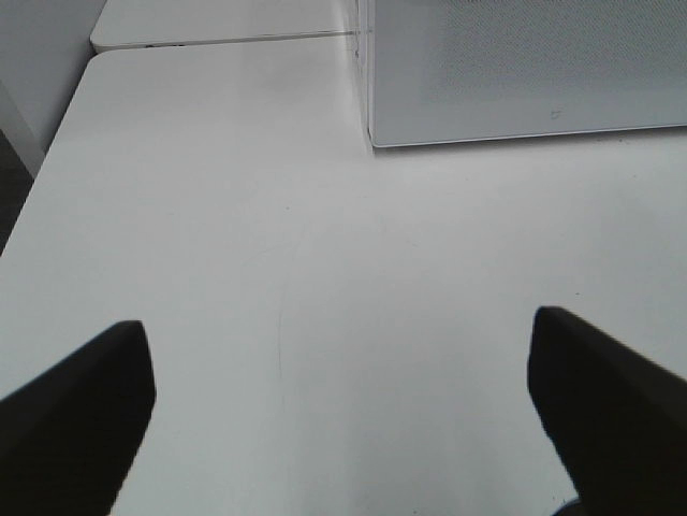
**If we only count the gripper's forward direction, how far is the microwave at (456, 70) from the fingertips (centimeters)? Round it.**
Roughly 38 cm.

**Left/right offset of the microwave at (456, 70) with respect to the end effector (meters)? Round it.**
Right by 0.11 m.

